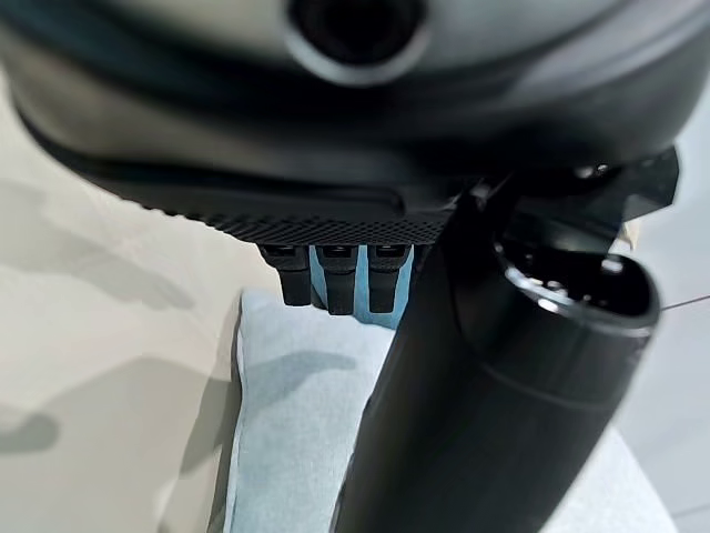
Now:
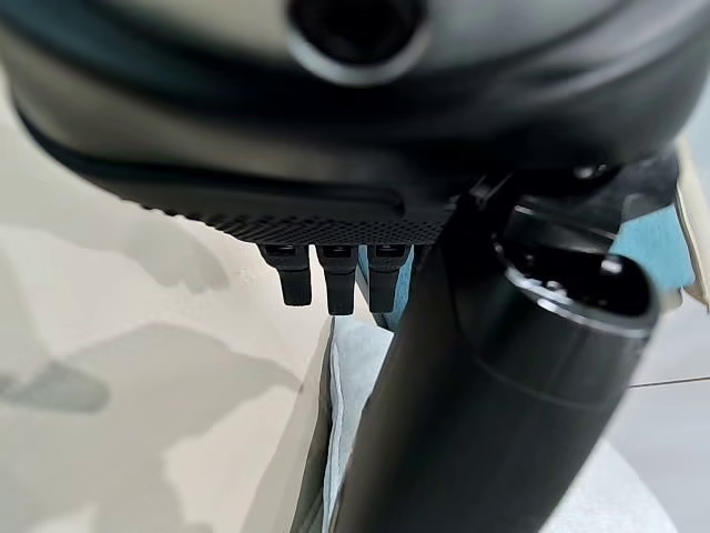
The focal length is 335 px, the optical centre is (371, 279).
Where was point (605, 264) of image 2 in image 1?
on the gripper
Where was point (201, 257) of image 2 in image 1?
[52, 223]
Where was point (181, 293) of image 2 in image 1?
[28, 266]
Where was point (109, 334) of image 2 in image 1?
out of view
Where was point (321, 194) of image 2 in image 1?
on the gripper
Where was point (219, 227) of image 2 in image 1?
on the gripper
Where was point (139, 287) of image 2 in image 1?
out of view
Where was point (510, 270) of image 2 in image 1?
on the gripper
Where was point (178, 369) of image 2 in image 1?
[33, 354]
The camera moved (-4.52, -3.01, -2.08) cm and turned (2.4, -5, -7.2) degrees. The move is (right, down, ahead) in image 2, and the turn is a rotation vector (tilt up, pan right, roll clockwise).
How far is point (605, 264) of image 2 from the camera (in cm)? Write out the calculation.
Match in image 1: it moves with the camera, so can't triangulate
Depth: about 6.1 cm
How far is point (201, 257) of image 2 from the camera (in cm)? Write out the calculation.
Match in image 1: (52, 223)
Lens distortion: small
With the camera's turn undone = (52, 223) rotated by (-2.4, 5, 7.2) degrees = (113, 206)
Shift in x = 113 - 201 = -88 px
Pixels from centre = 113 - 371 = -258 px
Depth = (focal length * move right - pixels from centre * move ahead) / shift = (335 * (-4.52) - (-258) * (-2.08)) / (-88) = (-1514.2 - 536.64) / (-88) = -2050.84 / (-88) = 23.3 cm
